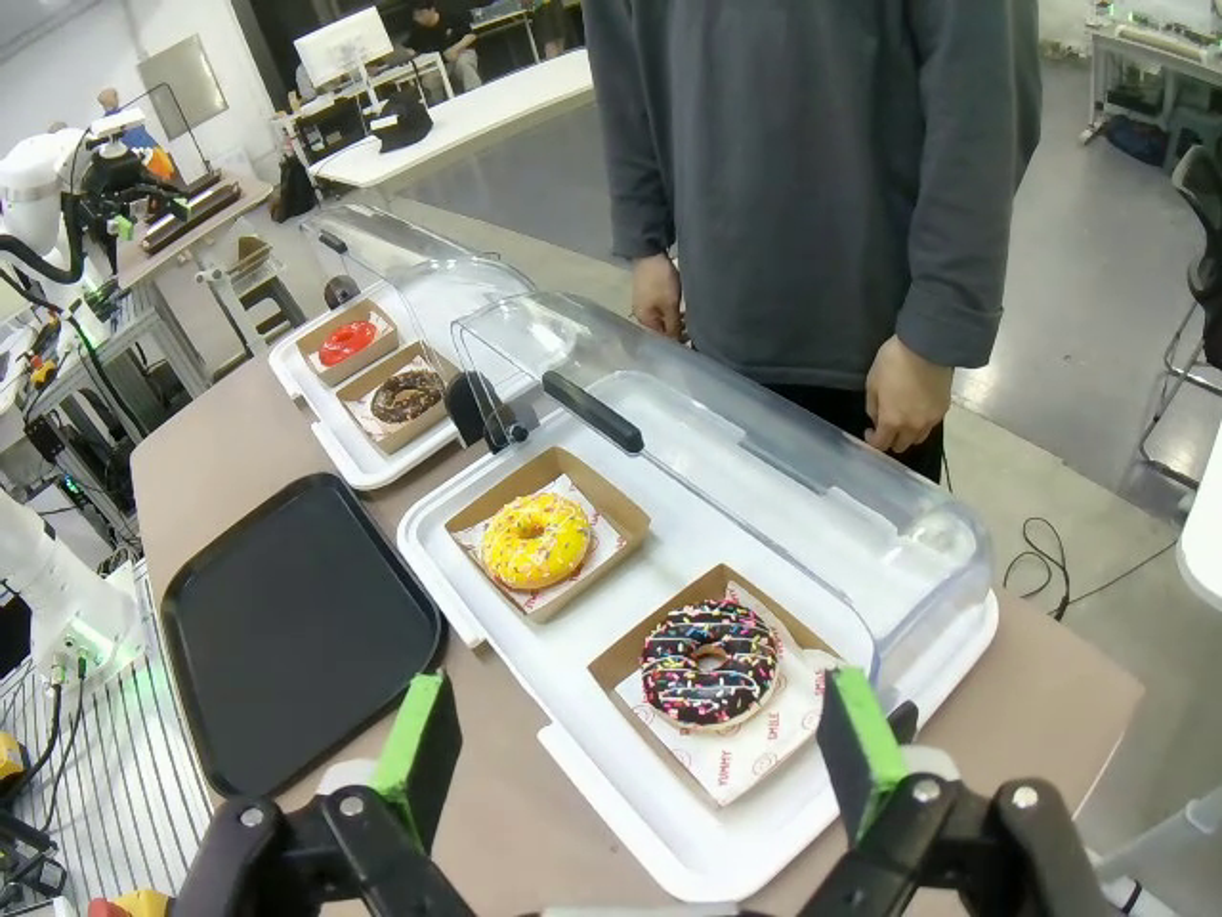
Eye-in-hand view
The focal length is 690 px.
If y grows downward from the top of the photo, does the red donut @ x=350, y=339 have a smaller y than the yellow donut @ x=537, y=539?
yes
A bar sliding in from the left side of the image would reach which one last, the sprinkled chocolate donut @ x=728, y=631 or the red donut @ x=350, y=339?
the sprinkled chocolate donut
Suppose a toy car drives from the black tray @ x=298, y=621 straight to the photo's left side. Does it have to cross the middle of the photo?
no
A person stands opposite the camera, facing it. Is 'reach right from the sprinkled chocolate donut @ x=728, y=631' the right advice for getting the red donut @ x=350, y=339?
yes
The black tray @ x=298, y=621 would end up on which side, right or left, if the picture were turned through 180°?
right
